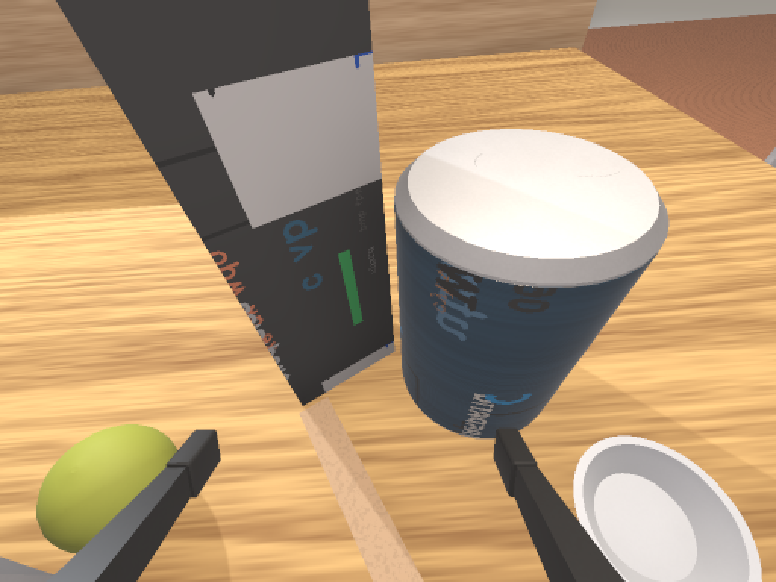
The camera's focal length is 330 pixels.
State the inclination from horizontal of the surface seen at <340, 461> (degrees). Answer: 0
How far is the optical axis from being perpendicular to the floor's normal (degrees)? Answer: 48
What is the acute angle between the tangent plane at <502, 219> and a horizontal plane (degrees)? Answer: 0
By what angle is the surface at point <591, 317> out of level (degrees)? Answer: 89
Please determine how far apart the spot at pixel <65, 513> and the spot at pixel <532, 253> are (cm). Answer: 16
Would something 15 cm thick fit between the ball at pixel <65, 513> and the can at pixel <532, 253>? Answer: Nope.
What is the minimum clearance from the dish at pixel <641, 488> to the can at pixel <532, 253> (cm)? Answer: 2
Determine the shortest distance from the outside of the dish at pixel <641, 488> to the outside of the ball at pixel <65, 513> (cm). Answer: 15
